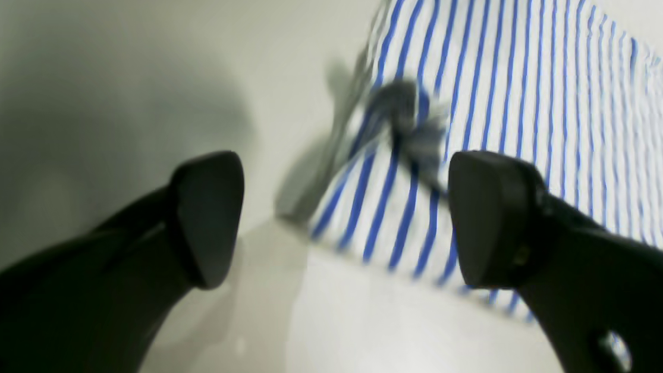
1. What's the camera's distance to the shirt at <500, 81>?
10.5 in
2. distance from camera to the spot at pixel <236, 308>?
6.3 in
3. How far is the spot at pixel <242, 277> from me, looking through this camera?
6.5 in
4. Measure how far the spot at pixel <247, 290> and the shirt at <500, 81> are from each other.
10.1 in
5. How far is the spot at pixel <247, 290> from me, looking through this camera?
6.5 in
6. Tell me the distance from the camera to the spot at pixel <331, 110>.
8.2 in
